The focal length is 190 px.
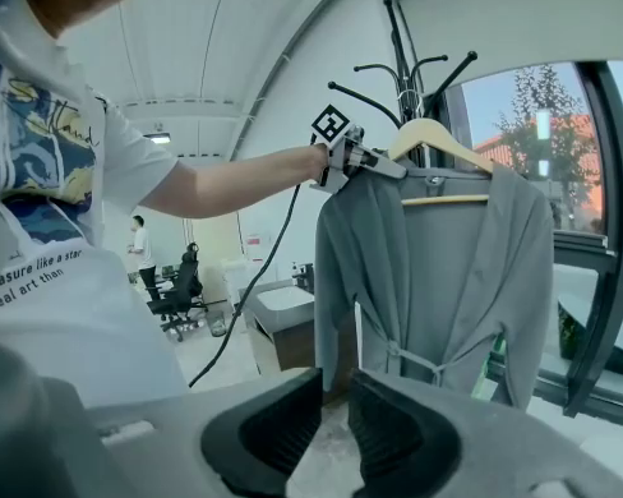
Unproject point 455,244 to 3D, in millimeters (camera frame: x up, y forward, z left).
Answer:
(13, 291, -256)

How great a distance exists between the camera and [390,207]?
343mm

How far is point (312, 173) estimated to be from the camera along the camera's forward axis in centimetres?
36.2

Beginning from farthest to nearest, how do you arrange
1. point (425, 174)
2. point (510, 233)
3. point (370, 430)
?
point (425, 174) → point (510, 233) → point (370, 430)

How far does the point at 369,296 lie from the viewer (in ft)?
1.26

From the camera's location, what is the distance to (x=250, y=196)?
356 mm

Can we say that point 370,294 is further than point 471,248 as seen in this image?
Yes

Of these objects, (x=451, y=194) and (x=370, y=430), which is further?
(x=451, y=194)

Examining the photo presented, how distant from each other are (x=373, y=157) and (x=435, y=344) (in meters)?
0.39

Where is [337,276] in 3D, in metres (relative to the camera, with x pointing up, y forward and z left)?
(-0.059, 0.410, -0.056)

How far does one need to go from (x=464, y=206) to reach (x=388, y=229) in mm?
146

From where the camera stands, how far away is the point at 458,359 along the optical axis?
0.900 feet

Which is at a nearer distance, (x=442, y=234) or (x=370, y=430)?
(x=370, y=430)

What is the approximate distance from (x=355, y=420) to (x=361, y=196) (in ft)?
1.18

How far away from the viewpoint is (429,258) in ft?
1.04

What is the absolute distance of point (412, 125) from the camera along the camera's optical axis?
0.30m

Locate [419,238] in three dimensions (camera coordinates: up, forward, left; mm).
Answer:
(24, 329, -202)

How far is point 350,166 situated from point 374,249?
0.17 m

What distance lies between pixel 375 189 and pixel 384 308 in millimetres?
238

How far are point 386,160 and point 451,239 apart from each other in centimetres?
18.6

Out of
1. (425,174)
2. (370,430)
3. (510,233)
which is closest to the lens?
(370,430)

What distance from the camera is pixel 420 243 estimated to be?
0.33 meters

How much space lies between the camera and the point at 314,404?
0.287 ft
